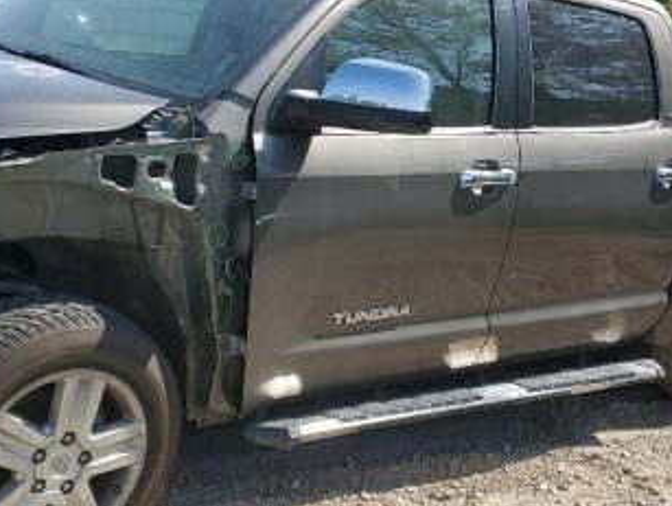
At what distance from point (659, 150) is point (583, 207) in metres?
0.59

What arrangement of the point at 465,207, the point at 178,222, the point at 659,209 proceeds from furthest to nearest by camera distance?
the point at 659,209, the point at 465,207, the point at 178,222

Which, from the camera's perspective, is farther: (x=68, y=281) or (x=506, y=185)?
(x=506, y=185)

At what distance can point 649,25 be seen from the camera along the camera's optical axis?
5221 millimetres

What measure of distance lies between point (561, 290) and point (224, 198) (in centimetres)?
175

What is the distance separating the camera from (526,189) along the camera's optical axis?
4.41m

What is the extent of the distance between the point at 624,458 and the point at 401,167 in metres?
1.98

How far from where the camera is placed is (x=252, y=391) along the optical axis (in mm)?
3757

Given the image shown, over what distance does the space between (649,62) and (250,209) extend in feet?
7.72

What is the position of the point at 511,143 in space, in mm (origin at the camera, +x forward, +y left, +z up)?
(4396, -643, 403)

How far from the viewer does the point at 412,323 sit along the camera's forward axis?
4.20 m

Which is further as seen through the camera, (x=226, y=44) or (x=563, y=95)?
(x=563, y=95)

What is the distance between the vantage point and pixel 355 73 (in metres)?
3.57

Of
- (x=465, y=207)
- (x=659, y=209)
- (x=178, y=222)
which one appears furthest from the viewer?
(x=659, y=209)

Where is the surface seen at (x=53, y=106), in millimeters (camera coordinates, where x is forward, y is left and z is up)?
(3268, 795, 413)

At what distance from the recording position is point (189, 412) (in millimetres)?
3722

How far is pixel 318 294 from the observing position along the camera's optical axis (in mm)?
3813

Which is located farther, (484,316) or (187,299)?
(484,316)

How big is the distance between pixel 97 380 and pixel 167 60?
1.10m

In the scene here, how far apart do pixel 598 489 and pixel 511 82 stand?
5.49ft

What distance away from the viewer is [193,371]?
12.0 ft

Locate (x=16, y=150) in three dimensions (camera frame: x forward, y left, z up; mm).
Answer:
(3192, 881, 284)

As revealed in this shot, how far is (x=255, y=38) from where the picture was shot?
12.4 ft
